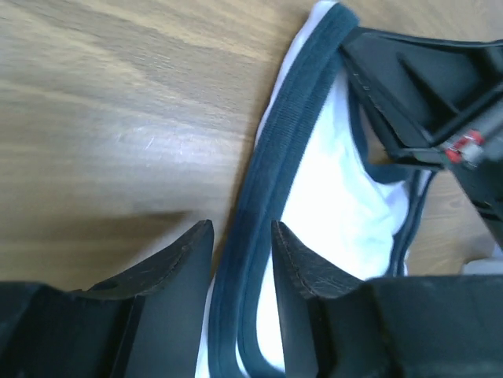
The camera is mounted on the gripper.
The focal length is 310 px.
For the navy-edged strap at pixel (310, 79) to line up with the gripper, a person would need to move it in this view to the left.
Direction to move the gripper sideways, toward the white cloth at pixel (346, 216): right.
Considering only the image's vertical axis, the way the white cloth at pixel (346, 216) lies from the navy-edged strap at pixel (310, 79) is down.
